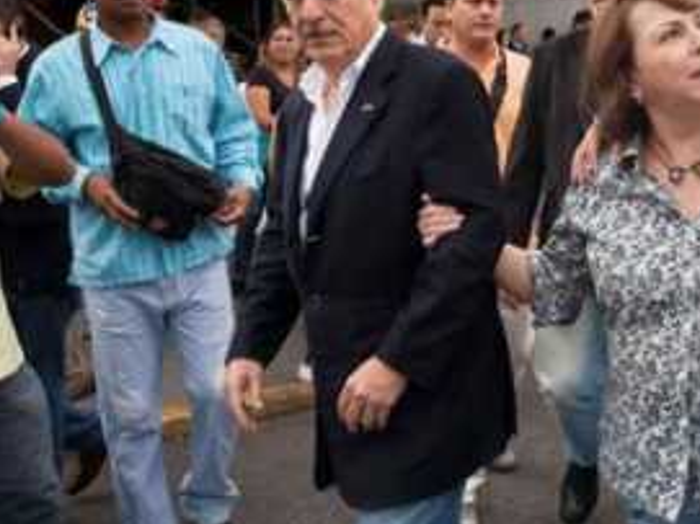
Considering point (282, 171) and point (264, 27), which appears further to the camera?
point (264, 27)

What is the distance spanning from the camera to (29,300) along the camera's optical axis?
13.9 feet

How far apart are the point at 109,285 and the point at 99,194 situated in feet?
1.00

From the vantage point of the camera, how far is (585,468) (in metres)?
4.12

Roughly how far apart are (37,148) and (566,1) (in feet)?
41.9

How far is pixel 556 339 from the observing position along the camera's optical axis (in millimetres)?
3603

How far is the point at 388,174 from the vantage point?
7.62 feet

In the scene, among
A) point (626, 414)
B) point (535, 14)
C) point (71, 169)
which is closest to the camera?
point (626, 414)

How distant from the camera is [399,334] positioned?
2.24 meters

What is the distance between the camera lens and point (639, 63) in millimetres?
2245

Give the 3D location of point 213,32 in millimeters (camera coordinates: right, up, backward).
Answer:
(-999, 1689, -8598)

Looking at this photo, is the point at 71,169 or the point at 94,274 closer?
the point at 71,169

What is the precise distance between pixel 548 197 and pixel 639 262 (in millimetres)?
1579

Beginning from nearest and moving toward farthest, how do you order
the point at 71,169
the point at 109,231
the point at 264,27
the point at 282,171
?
the point at 282,171
the point at 71,169
the point at 109,231
the point at 264,27

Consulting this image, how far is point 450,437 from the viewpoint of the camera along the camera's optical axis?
7.62 ft

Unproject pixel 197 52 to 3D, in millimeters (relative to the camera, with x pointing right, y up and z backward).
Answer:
(-524, 724, -4050)

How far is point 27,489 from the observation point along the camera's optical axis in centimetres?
317

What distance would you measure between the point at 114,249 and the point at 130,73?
0.59 metres

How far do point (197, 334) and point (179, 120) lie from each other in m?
0.73

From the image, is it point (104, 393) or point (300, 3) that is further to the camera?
point (104, 393)

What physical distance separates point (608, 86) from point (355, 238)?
60 centimetres

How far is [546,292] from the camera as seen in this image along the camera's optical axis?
2420mm

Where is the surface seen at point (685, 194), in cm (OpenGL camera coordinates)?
(65, 13, -218)
